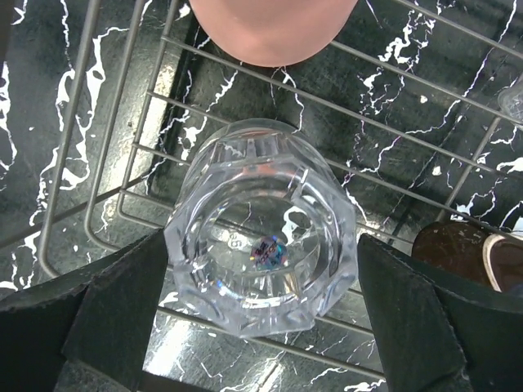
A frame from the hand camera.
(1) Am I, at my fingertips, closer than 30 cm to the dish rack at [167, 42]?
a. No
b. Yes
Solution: b.
